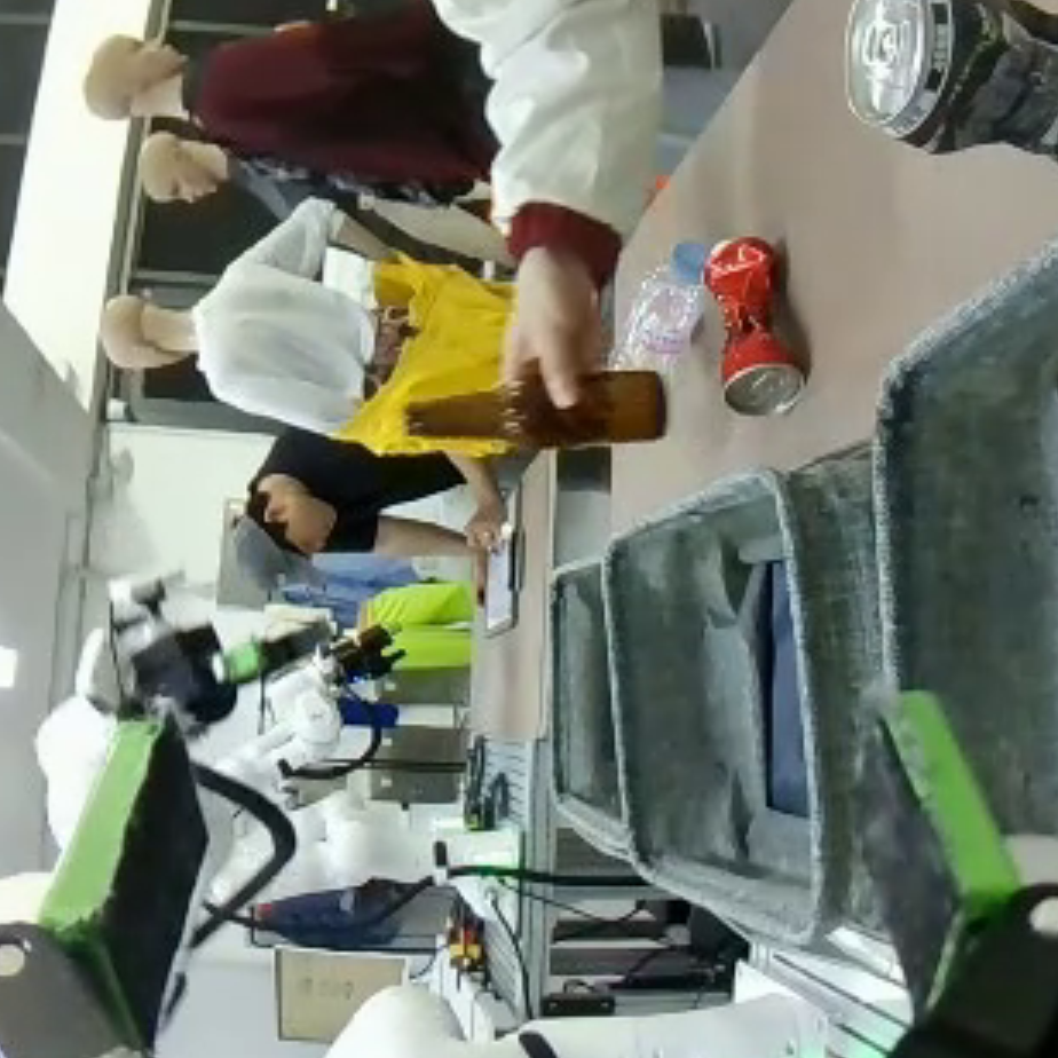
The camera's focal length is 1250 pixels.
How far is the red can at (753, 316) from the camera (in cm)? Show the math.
Physical size ≈ 12.1 cm
Opposite edges: (740, 237), (769, 413)
Size in the image = √((769 - 740)² + (413 - 237)²) = 178 px
Distance from the camera = focal length × physical size / size in the image = 1250 × 12.1 / 178 = 85.0 cm
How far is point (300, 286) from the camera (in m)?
2.802
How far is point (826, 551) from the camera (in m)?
0.524
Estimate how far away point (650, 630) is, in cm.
79.1
